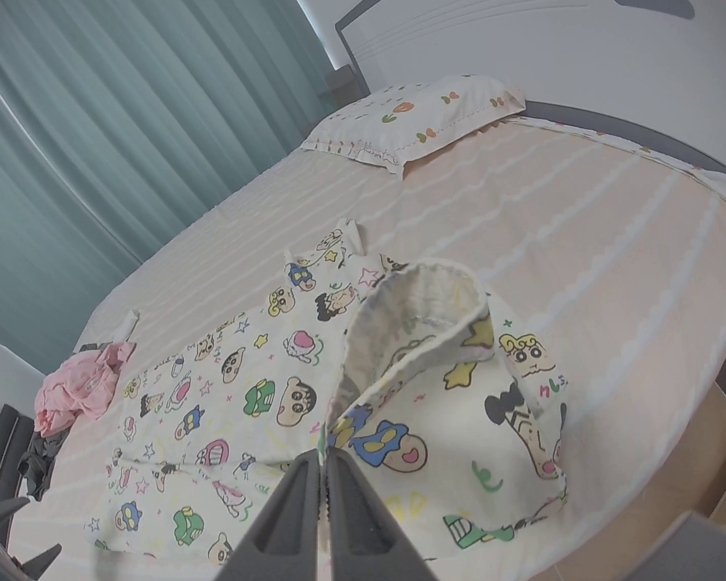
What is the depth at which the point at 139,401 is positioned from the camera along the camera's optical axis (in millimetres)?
337

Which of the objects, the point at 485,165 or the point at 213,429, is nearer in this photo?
the point at 213,429

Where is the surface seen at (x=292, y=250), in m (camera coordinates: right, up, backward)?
(-0.128, 0.075, -0.476)

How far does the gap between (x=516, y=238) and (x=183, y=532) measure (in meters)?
0.492

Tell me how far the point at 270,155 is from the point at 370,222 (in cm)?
131.0

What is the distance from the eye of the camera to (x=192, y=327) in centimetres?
43.5

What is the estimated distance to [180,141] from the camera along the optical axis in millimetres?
1132

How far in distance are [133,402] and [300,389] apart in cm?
36.9

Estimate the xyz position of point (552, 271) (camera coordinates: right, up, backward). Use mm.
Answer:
(196, 22, -249)

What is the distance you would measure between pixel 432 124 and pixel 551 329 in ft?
1.568

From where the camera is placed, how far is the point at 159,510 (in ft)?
0.582

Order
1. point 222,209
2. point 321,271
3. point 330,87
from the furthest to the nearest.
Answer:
point 330,87
point 222,209
point 321,271

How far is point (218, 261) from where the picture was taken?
604mm

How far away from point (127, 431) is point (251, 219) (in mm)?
621

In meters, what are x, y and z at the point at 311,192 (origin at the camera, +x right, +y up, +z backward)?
(-0.126, 0.255, -0.656)

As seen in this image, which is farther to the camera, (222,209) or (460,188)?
(222,209)

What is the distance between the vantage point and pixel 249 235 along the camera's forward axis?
0.633 m

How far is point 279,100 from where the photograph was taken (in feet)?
4.212

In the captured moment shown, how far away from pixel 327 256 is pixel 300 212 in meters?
0.248

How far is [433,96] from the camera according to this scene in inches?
20.60

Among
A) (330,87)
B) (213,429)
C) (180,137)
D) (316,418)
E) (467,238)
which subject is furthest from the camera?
(330,87)

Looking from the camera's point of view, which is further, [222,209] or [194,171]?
[194,171]

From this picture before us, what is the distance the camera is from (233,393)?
0.288m
